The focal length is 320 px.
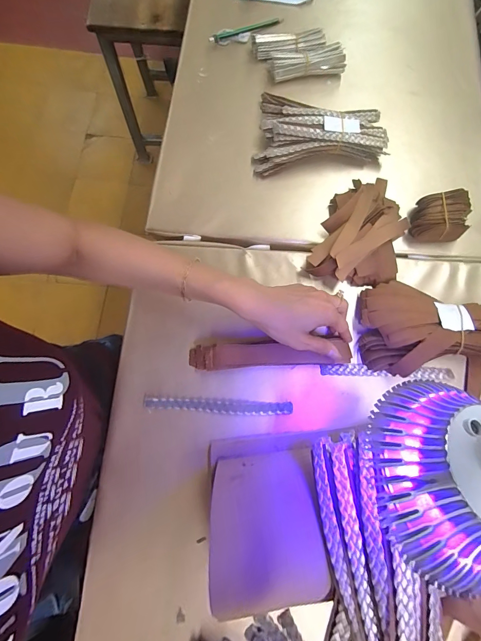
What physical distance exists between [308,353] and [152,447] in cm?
20.7

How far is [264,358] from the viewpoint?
39.6cm

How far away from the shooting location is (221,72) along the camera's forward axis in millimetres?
473

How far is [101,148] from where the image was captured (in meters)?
1.199

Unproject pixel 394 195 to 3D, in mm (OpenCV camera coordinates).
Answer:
(236, -191, 439)

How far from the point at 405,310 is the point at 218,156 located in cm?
34.8

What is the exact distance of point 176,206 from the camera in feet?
1.499

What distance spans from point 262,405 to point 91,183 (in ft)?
3.799

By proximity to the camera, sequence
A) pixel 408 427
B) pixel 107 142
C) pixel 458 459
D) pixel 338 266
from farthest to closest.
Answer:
pixel 107 142 → pixel 338 266 → pixel 408 427 → pixel 458 459

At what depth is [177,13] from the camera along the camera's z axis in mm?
689

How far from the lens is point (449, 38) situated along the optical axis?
428mm

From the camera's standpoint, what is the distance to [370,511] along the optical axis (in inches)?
10.66

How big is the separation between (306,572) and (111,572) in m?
0.223

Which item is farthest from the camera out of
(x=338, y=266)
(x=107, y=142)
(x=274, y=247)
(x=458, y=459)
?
(x=107, y=142)

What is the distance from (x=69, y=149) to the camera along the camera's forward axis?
1.240 m

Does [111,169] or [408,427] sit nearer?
[408,427]

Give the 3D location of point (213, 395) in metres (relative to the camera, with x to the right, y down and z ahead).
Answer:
(-0.028, 0.084, 0.429)

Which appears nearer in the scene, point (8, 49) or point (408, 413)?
point (408, 413)

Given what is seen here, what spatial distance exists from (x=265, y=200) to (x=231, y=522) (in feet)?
1.233

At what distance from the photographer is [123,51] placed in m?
1.204

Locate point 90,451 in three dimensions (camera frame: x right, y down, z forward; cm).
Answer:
(-15.3, 13.1, 40.6)

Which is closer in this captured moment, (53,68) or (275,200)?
(275,200)

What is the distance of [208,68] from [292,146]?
207mm
